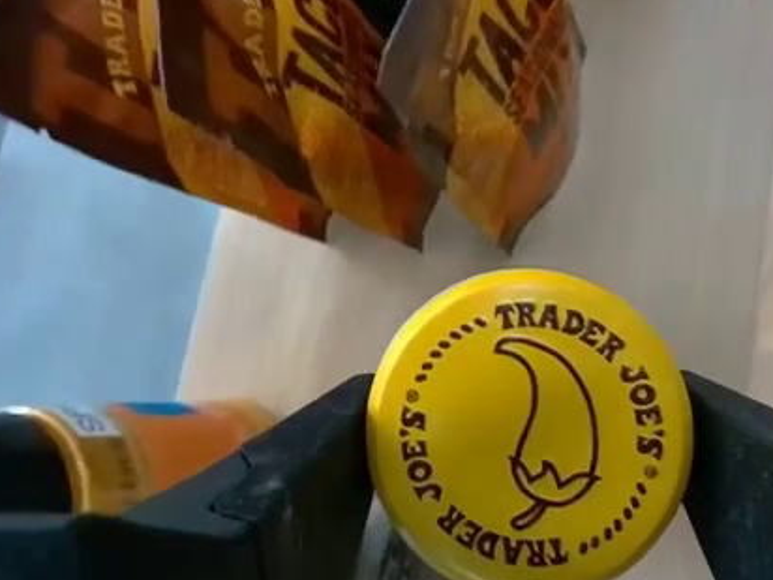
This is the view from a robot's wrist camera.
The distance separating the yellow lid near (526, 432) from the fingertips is 2.6 centimeters.
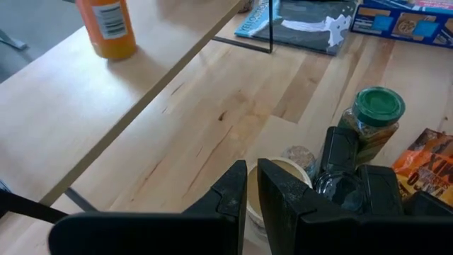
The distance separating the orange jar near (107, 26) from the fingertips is 23.0 centimeters.
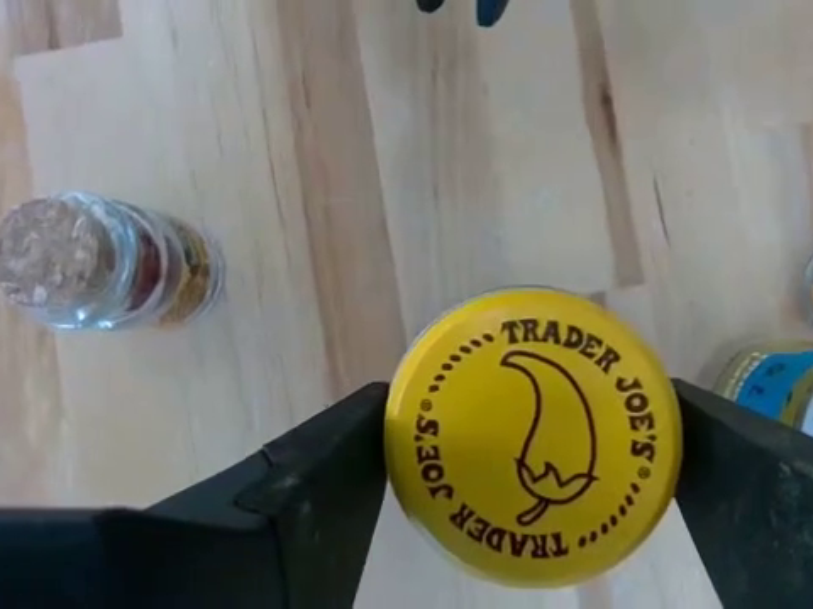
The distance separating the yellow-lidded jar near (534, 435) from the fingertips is 2.5 centimeters.
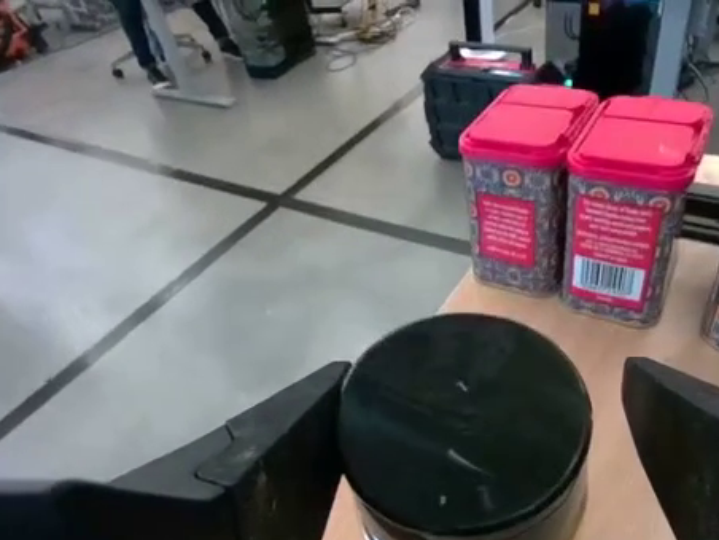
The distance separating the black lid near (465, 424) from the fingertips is 2.5 centimeters.
